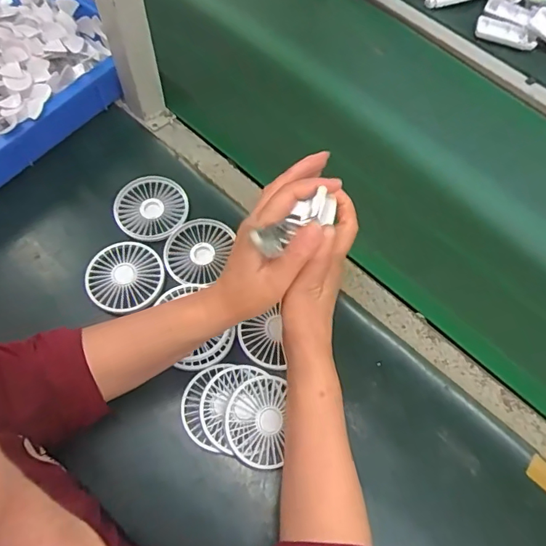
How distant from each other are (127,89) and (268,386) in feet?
1.460

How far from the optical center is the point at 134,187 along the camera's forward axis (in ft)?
1.991

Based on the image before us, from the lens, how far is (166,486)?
481 mm

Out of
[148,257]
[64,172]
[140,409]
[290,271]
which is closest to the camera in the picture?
[290,271]

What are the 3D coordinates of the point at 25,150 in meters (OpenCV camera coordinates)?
(-0.313, -0.155, 0.595)

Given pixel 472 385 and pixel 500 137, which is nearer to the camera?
pixel 472 385

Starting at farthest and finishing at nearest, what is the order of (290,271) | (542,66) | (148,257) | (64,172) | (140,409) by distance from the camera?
1. (542,66)
2. (64,172)
3. (148,257)
4. (140,409)
5. (290,271)

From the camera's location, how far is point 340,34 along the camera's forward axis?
2.462ft

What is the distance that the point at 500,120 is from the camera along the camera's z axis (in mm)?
669

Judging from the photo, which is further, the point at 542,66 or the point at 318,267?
the point at 542,66

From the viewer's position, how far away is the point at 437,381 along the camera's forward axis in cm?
51.6

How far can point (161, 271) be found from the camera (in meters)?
0.557

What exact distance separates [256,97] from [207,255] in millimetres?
277

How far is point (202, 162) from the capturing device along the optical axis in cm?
63.4

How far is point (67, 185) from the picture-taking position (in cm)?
62.0

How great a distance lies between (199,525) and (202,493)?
2.9 centimetres

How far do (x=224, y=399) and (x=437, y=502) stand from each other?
0.234 meters

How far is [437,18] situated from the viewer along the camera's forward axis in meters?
0.784

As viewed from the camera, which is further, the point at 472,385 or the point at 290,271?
the point at 472,385

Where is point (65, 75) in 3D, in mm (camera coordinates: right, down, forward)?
(-259, -247, 588)

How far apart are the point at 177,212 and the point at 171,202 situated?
0.017 m

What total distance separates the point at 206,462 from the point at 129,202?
0.327 m

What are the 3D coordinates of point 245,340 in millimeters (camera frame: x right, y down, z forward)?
(-30, 75, 524)
